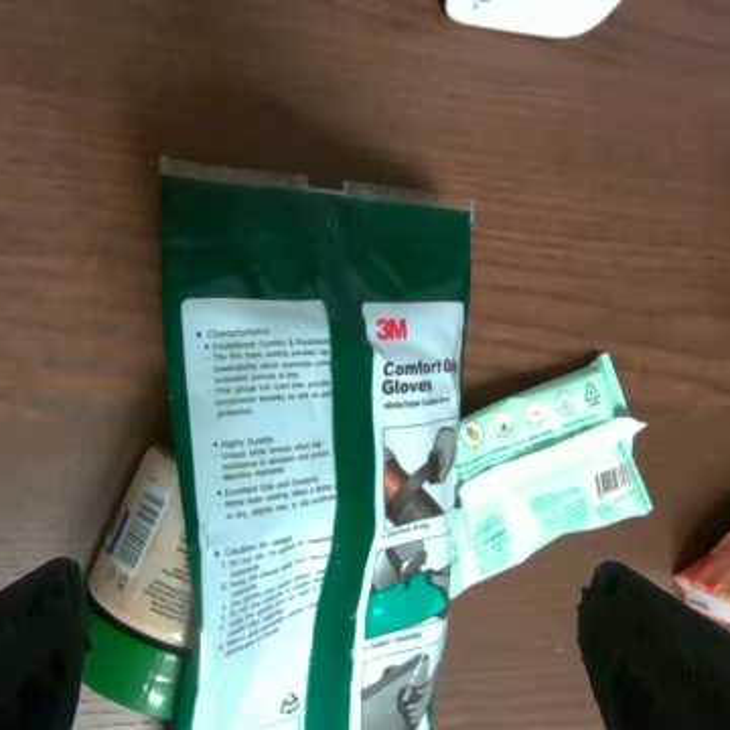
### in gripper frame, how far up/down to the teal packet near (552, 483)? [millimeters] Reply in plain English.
The gripper's vertical error to the teal packet near (552, 483), expressed in its own frame, is 117mm down.

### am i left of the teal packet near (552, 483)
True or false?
True.

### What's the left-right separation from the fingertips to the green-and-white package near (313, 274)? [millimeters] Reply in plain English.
The horizontal offset in the image from the tool tip to the green-and-white package near (313, 274) is 5mm to the left.

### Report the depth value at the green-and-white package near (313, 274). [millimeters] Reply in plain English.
Along the camera's viewing axis, the green-and-white package near (313, 274) is 235mm out.

